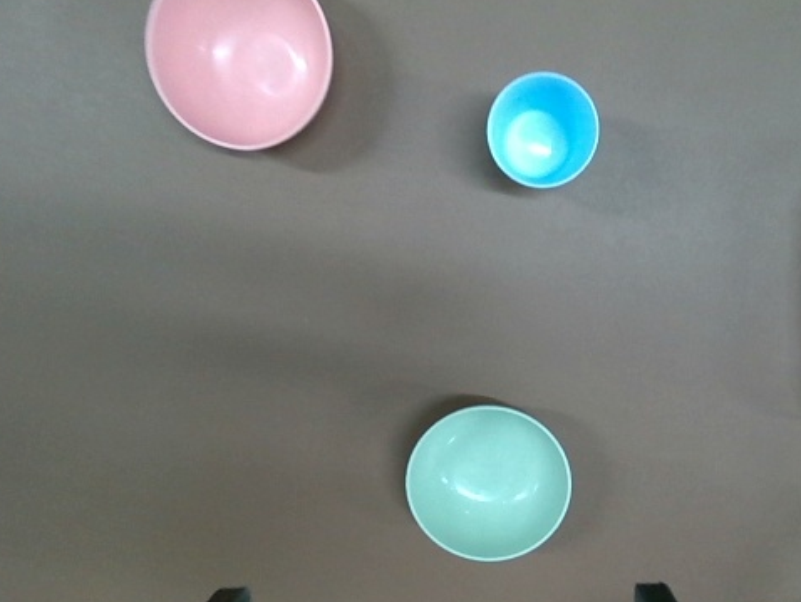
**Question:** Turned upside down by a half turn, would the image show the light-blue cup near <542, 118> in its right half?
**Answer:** no

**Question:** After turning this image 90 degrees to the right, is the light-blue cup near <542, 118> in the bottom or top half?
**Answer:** bottom

